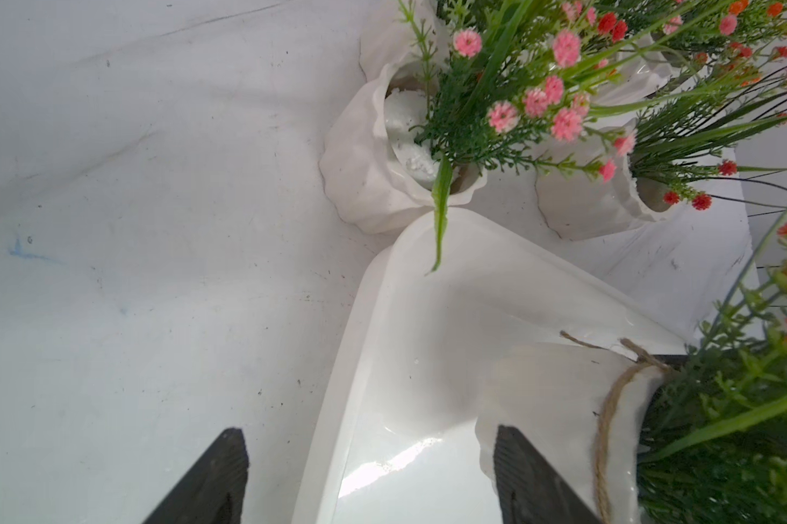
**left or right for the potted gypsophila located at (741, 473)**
right

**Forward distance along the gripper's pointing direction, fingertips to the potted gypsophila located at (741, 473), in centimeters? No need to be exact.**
1

